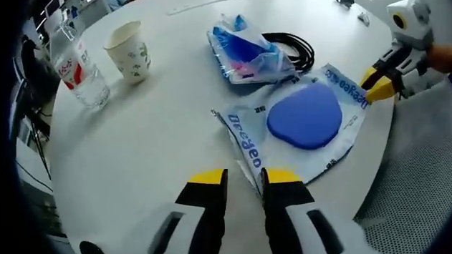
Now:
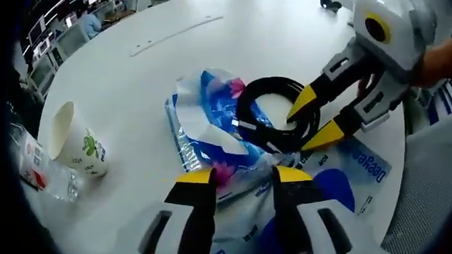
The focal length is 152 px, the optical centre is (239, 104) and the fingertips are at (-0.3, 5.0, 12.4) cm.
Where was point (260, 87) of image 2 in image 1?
[277, 37]
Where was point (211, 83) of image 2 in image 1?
[242, 24]
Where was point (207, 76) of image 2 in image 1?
[240, 19]
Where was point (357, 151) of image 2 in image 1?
[342, 81]
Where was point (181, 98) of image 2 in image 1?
[221, 28]
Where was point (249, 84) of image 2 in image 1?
[268, 33]
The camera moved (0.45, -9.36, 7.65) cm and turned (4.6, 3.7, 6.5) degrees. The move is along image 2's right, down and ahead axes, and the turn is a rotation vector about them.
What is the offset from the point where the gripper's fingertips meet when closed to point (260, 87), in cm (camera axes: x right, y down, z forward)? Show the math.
Same point in image 1: (277, 37)
Lens distortion: too large to triangulate
Depth by eye ≈ 20.6 cm
Right of the camera = (x − centre x) × depth ÷ focal length = (260 − 239) × 20.6 ÷ 152 = 2.8 cm
Down from the camera = (y − centre y) × depth ÷ focal length = (87 − 104) × 20.6 ÷ 152 = -2.3 cm
Offset = (right, down, depth) − fingertips = (2.8, -2.3, 20.6) − (-0.3, 5.0, 12.4) = (3.1, -7.3, 8.2) cm
Between the fingers? no
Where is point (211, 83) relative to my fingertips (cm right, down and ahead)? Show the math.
Same point in image 1: (242, 24)
Lens distortion: too large to triangulate
Depth by eye ≈ 17.1 cm
Right of the camera = (x − centre x) × depth ÷ focal length = (211 − 239) × 17.1 ÷ 152 = -3.2 cm
Down from the camera = (y − centre y) × depth ÷ focal length = (83 − 104) × 17.1 ÷ 152 = -2.4 cm
Offset = (right, down, depth) − fingertips = (-3.2, -2.4, 17.1) − (-0.3, 5.0, 12.4) = (-2.9, -7.4, 4.7) cm
Between the fingers? no
